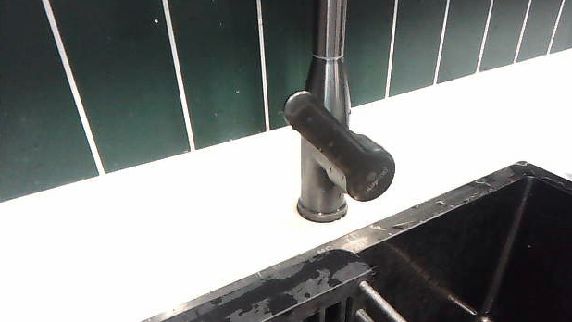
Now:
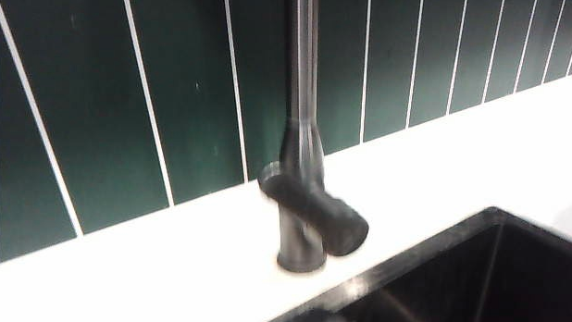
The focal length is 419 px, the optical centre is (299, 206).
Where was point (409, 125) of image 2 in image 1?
[437, 81]
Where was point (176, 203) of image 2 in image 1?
[197, 147]
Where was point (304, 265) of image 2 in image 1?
[324, 213]
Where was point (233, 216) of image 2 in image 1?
[255, 162]
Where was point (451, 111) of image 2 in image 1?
[481, 69]
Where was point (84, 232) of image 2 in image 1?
[106, 171]
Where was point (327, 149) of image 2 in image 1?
[351, 100]
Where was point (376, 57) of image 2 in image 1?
[405, 4]
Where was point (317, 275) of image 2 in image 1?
[338, 222]
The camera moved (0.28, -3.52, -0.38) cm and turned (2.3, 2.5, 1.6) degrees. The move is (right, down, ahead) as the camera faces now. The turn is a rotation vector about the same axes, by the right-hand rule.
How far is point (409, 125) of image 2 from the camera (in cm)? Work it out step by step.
In image 1: (437, 81)
Lens distortion: small
Without the rotation = (437, 81) rotated by (-2.3, -2.5, -1.6) degrees = (412, 97)
Parallax in y = 97 − 125 = -28 px
Pixels from centre = 97 − 206 = -109 px
Depth = (focal length × move down − pixels from centre × move ahead) ÷ parallax = (419 × (-3.52) − (-109) × (-0.38)) ÷ (-28) = (-1474.88 − 41.42) ÷ (-28) = -1516.3 ÷ (-28) = 54.2 cm
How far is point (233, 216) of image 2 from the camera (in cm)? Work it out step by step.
In image 1: (255, 162)
Lens distortion: small
Without the rotation = (255, 162) rotated by (-2.3, -2.5, -1.6) degrees = (236, 180)
Parallax in y = 180 − 216 = -36 px
Pixels from centre = 180 − 206 = -26 px
Depth = (focal length × move down − pixels from centre × move ahead) ÷ parallax = (419 × (-3.52) − (-26) × (-0.38)) ÷ (-36) = (-1474.88 − 9.88) ÷ (-36) = -1484.76 ÷ (-36) = 41.2 cm
